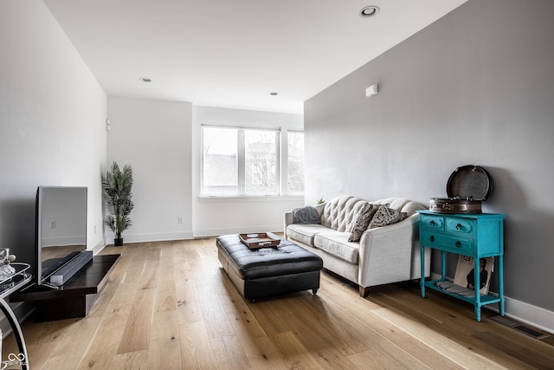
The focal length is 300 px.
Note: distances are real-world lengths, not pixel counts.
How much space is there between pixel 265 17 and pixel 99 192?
12.6ft

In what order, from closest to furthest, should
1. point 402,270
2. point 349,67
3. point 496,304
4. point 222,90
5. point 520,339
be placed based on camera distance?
1. point 520,339
2. point 496,304
3. point 402,270
4. point 349,67
5. point 222,90

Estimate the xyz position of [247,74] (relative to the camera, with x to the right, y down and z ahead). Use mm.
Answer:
(-436, -1619, 4395)

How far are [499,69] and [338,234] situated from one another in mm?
2216

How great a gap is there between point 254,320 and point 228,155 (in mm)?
4453

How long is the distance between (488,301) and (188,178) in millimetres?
4960

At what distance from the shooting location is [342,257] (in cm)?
307

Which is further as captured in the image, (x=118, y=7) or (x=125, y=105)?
(x=125, y=105)

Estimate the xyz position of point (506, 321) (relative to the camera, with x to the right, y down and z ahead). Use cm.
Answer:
(175, 104, 229)

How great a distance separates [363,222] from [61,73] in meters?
3.50

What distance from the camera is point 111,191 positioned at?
16.5ft

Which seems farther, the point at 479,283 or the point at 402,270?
the point at 402,270

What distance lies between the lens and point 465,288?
2604 mm

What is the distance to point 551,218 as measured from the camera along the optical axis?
2139mm

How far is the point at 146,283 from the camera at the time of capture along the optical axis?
322cm

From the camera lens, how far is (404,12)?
2850mm

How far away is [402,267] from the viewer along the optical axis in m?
2.93

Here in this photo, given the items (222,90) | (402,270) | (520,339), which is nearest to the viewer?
(520,339)

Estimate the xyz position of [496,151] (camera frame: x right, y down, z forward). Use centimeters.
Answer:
(182, -28, 249)

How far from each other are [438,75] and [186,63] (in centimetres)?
304

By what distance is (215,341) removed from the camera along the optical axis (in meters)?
2.03

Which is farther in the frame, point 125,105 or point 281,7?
point 125,105

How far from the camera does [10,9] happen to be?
215cm
